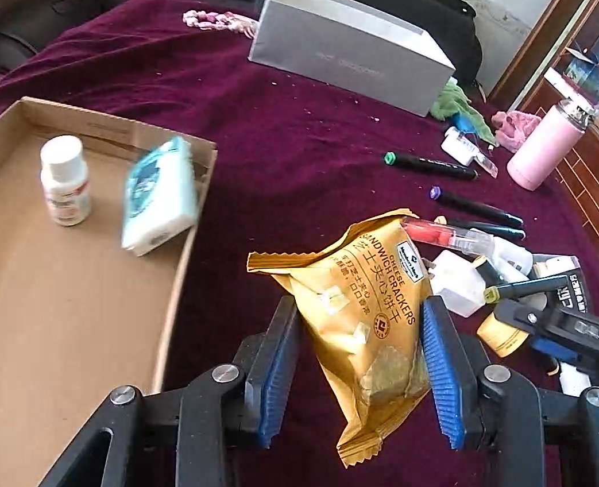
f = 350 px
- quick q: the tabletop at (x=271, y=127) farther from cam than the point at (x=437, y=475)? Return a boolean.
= True
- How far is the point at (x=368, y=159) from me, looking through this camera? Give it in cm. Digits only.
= 37.5
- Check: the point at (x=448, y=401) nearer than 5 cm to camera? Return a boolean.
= False
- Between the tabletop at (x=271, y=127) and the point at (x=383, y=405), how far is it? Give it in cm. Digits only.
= 31.2
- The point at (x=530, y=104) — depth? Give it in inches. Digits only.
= 47.0
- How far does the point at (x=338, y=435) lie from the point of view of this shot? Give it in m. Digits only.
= 0.189
